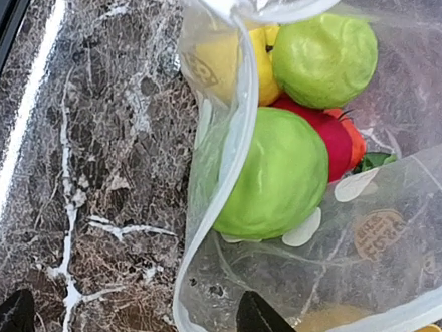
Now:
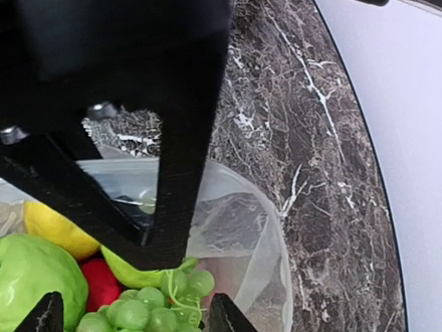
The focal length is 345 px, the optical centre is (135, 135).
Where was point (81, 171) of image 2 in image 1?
moved
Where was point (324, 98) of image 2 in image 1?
out of view
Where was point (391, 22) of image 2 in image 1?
out of view
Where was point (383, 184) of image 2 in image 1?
out of view
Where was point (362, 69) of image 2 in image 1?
out of view
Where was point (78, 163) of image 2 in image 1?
moved
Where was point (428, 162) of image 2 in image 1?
out of view
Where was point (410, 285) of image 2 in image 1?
out of view
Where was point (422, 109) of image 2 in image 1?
out of view
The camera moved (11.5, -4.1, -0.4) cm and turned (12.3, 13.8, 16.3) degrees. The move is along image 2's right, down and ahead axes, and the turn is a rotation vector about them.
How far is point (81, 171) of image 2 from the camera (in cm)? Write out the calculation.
In image 1: it moved, so can't triangulate
Estimated depth ≈ 9.0 cm
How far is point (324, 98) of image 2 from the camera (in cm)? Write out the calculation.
In image 1: out of view, so can't triangulate
Estimated depth ≈ 47.0 cm
